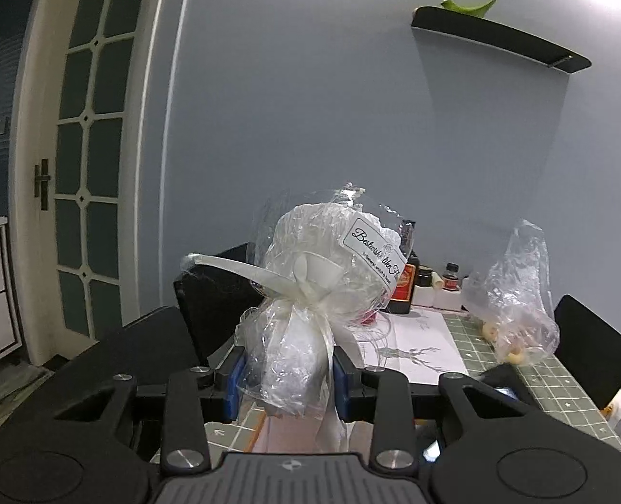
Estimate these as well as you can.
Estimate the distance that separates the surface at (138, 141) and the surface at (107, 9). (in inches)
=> 29.8 inches
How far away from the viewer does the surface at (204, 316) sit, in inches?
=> 25.6 inches
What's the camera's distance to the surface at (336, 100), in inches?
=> 38.8 inches
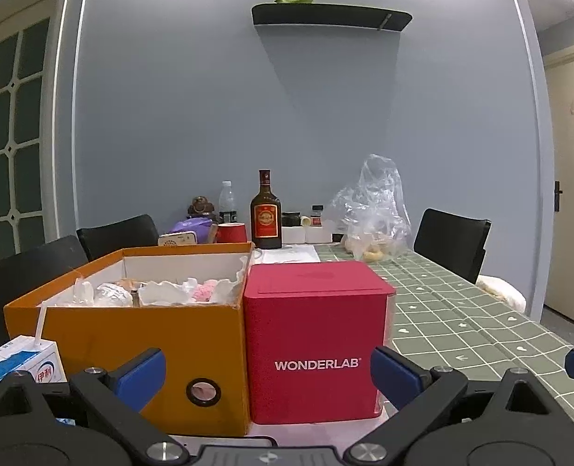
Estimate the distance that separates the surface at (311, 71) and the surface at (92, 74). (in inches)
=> 34.3 inches
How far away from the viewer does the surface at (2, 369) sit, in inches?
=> 5.4 inches
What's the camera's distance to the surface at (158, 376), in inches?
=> 4.8 inches
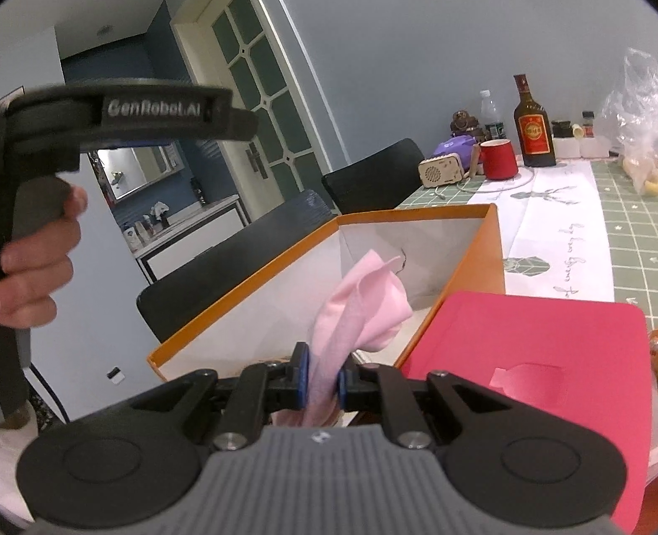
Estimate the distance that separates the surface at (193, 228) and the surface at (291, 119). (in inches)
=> 32.9 inches
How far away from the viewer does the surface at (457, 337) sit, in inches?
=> 5.4 inches
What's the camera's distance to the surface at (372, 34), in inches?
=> 34.2 inches
